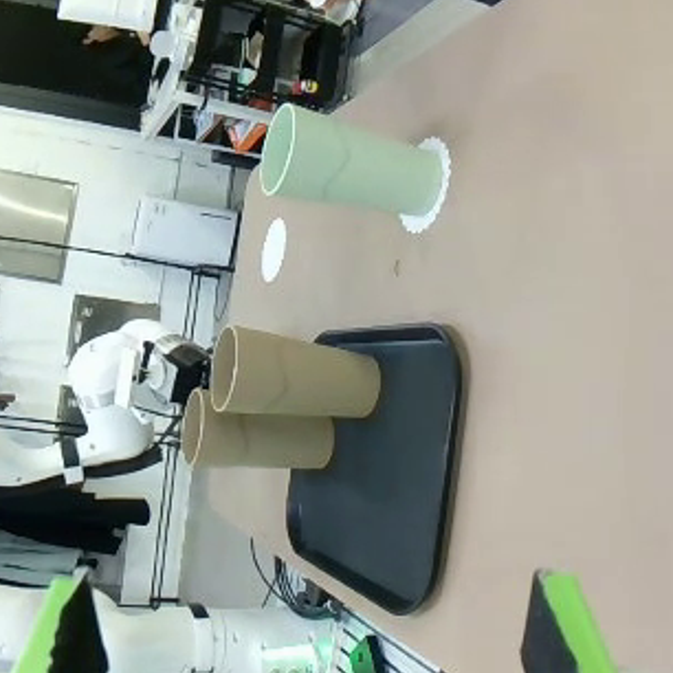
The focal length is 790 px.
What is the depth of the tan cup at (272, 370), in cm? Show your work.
Physical span ≈ 17.0 cm
Opposite edges: (212, 368), (379, 375)
Apparent span = √((379 − 212)² + (375 − 368)²) = 167 px
Depth = focal length × physical span ÷ apparent span = 790 × 17.0 ÷ 167 = 80.4 cm
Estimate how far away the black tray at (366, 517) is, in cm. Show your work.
Physical span ≈ 26.7 cm
Opposite edges: (360, 593), (387, 328)
Apparent span = √((387 − 360)² + (593 − 328)²) = 266 px
Depth = focal length × physical span ÷ apparent span = 790 × 26.7 ÷ 266 = 79.3 cm
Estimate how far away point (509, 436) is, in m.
0.590
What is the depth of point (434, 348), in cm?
70.7
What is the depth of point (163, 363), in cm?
101.8
